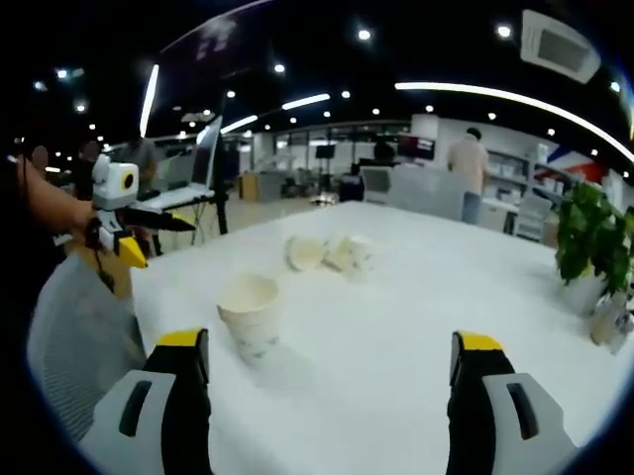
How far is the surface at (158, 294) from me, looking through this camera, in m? Depth: 0.319 m.
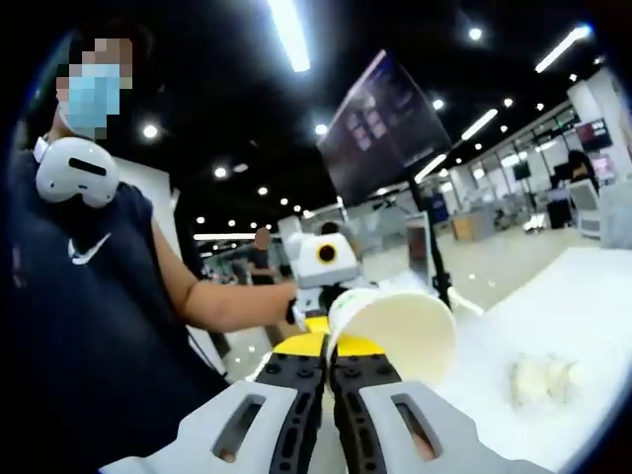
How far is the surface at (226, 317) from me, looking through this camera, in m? Depth: 0.340 m.
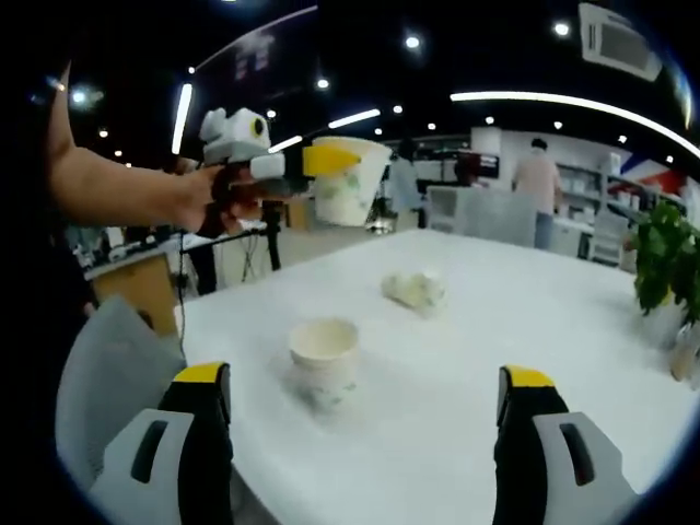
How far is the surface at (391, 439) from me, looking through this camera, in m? Depth: 0.194 m.
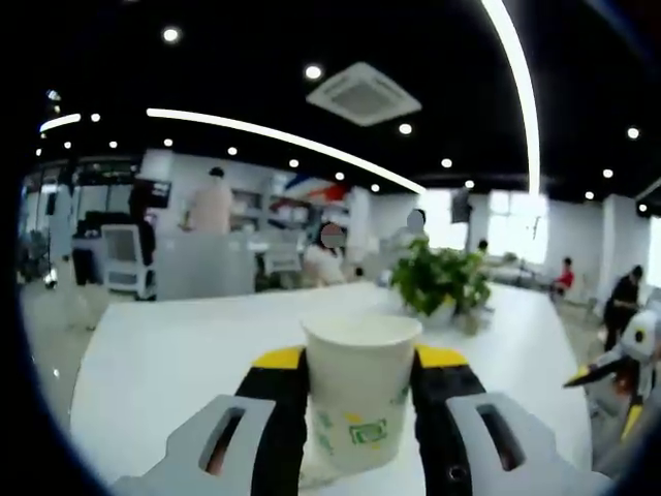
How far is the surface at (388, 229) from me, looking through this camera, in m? Depth: 6.714 m.
